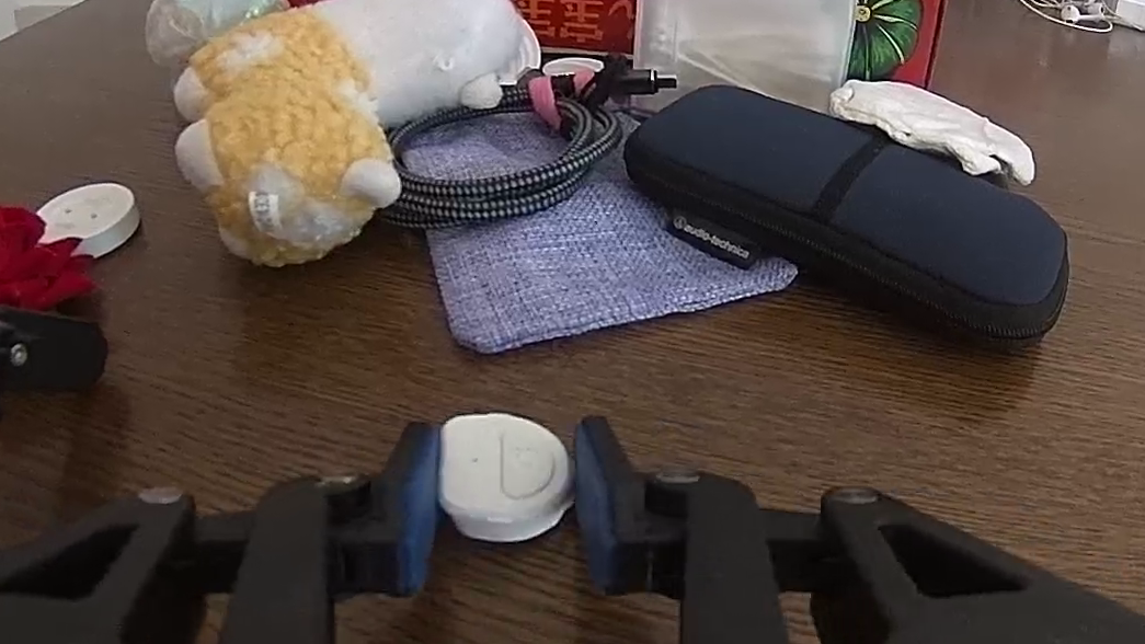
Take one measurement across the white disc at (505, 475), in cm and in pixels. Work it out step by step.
Real span ≈ 2.5 cm
Opposite edges: (505, 413), (505, 542)
Span in the image = 542 − 413 = 129 px
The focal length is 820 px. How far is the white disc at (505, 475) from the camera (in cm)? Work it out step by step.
Depth = focal length × real span ÷ span in the image = 820 × 2.5 ÷ 129 = 15.9 cm
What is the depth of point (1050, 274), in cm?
19.0
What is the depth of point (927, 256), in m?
0.199
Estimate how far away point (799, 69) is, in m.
0.291
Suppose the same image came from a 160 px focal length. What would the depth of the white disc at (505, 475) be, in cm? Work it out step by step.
Depth = focal length × real span ÷ span in the image = 160 × 2.5 ÷ 129 = 3.1 cm
